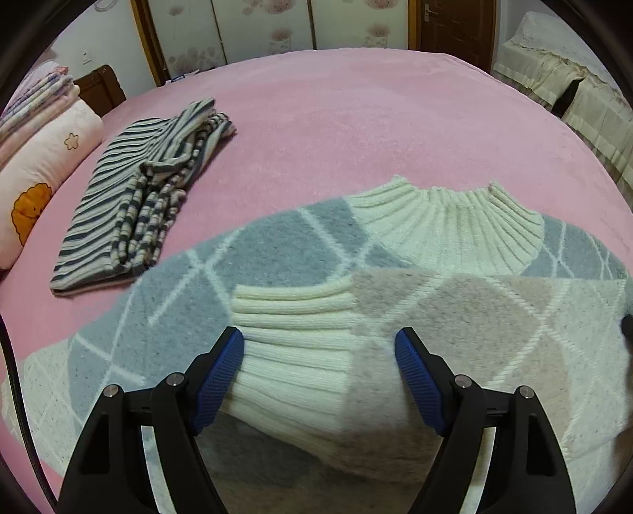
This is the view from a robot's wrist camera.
Between the surface at <451, 300> and the surface at <137, 218>, which is at greater depth? The surface at <137, 218>, I'd say.
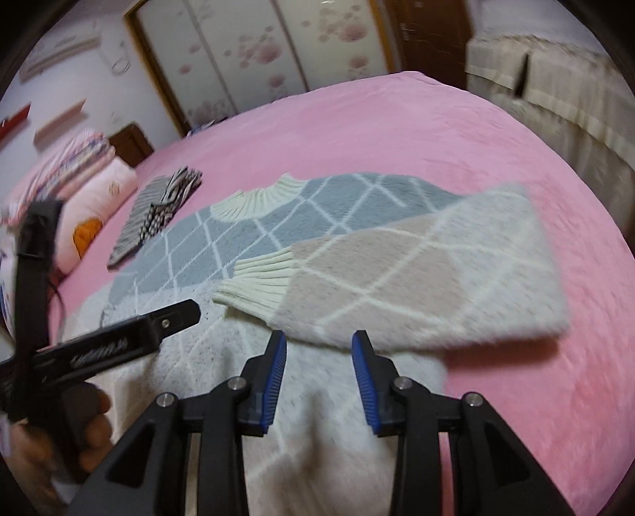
Between the surface at <426, 122> and the surface at <257, 474>, which is at greater depth? The surface at <426, 122>, I'd say.
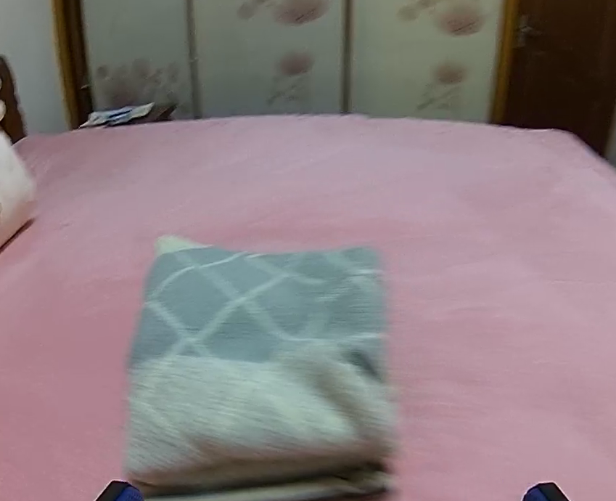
Between the surface at <327, 169> and the surface at <490, 75>, which is at greater depth? The surface at <490, 75>, I'd say.
